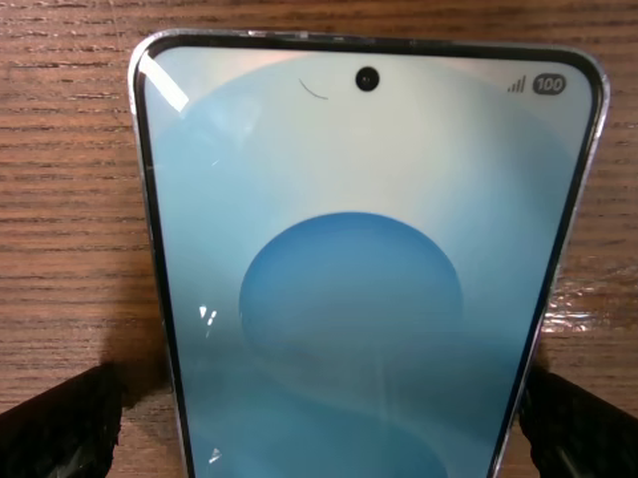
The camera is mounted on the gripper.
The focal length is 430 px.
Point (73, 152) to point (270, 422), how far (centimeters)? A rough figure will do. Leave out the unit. 6
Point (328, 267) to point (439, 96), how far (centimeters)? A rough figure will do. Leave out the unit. 3
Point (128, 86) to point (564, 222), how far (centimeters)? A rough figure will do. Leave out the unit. 8
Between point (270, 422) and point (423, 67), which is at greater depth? point (270, 422)
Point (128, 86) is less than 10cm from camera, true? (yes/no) yes
